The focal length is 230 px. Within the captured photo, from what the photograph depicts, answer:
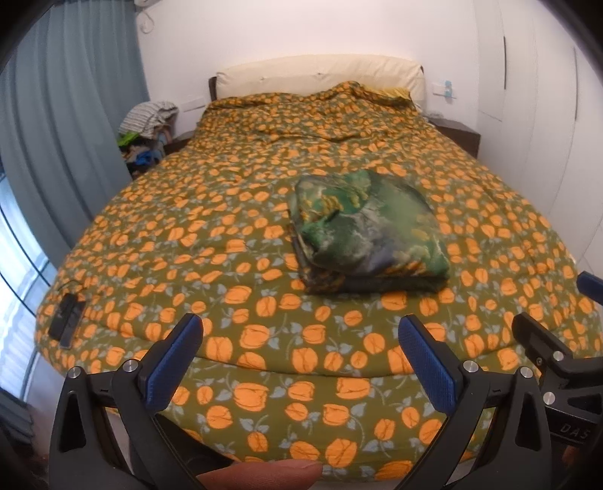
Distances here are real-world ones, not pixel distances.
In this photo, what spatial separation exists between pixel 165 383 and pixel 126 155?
2.196 metres

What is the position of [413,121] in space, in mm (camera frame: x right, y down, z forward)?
(754, -855, 1238)

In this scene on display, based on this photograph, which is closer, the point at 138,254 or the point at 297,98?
the point at 138,254

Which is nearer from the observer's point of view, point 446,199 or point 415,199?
point 415,199

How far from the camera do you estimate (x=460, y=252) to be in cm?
43.6

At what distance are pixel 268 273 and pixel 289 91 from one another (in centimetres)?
157.7

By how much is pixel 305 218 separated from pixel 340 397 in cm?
29.0

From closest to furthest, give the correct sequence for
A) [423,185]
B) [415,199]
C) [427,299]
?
1. [427,299]
2. [415,199]
3. [423,185]

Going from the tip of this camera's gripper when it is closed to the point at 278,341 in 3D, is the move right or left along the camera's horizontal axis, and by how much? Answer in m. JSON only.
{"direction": "left", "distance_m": 0.034}

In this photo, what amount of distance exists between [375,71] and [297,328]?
181.0 centimetres

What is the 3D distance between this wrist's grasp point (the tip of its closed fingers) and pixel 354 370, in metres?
0.233

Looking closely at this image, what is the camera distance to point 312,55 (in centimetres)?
130.2

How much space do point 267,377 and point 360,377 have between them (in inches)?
5.33

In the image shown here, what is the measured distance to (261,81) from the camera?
1426 mm

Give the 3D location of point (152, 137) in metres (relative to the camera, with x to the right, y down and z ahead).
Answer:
(-1.337, -1.029, 1.618)

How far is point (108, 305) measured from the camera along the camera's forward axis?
0.419 meters

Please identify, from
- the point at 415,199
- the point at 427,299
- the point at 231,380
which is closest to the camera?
the point at 231,380

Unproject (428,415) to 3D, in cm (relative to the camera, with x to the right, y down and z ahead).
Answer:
(17.6, 22.7, 22.2)

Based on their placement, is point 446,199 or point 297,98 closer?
point 446,199

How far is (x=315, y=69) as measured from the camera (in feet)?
4.394

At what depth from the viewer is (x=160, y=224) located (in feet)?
2.109

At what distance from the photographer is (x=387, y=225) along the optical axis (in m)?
0.364

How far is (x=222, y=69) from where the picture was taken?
4.822 ft

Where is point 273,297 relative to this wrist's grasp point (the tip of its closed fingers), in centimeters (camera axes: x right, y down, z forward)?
(-4.8, 5.1, 28.0)

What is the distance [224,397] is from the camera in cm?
27.6

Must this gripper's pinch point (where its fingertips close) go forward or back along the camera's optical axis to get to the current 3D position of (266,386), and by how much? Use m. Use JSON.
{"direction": "forward", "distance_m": 0.162}

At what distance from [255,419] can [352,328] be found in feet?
0.679
